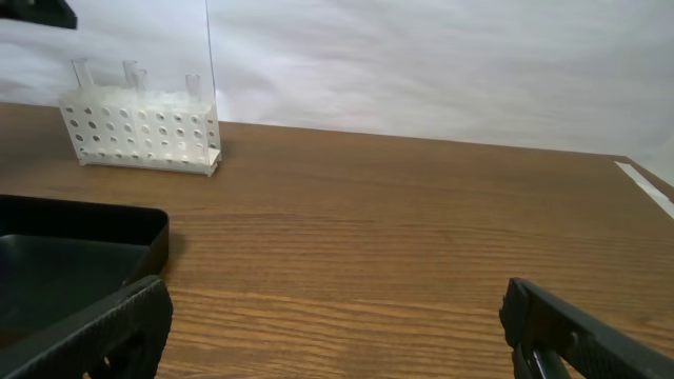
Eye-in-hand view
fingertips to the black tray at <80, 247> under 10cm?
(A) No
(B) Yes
A
